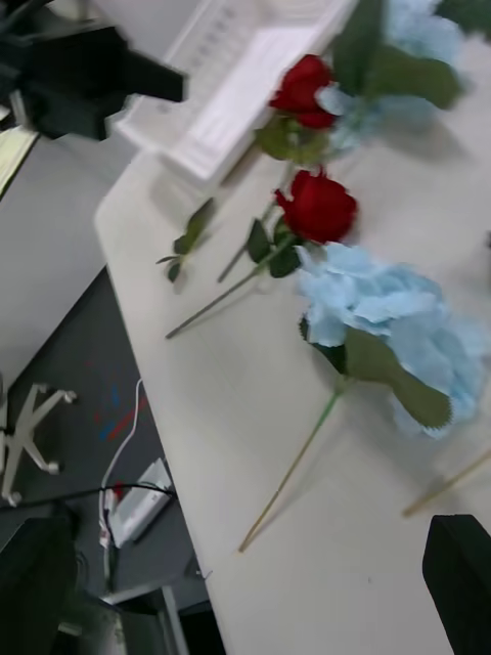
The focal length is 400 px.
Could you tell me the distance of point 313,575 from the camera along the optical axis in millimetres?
317

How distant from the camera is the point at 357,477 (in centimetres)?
32.4

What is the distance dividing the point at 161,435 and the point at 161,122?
591 millimetres

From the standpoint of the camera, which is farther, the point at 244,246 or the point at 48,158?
the point at 48,158

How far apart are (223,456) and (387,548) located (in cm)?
18.5

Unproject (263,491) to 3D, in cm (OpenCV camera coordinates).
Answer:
(2.2, 15.3, 37.6)

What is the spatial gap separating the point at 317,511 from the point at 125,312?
47.6 cm

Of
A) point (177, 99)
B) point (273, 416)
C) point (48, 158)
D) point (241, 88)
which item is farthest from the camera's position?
point (48, 158)

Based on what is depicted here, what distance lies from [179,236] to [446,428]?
0.510 meters

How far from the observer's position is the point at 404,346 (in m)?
0.260

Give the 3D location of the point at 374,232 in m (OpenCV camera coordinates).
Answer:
(0.137, -0.098, 0.409)

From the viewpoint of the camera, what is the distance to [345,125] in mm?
489

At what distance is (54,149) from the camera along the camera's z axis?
204.3 cm

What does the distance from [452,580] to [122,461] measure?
6.078 ft

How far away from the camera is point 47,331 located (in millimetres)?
2760

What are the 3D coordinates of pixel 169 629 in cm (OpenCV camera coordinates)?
(-10.0, 42.3, 55.8)

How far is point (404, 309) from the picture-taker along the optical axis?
10.13 inches

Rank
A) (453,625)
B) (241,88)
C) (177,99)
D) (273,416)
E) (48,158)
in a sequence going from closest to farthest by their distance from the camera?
(453,625) < (177,99) < (273,416) < (241,88) < (48,158)

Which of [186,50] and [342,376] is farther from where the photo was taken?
[186,50]

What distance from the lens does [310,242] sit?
45.2 centimetres

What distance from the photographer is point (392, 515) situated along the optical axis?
297 mm

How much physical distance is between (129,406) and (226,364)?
1.543m

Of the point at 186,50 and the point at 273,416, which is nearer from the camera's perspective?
the point at 273,416
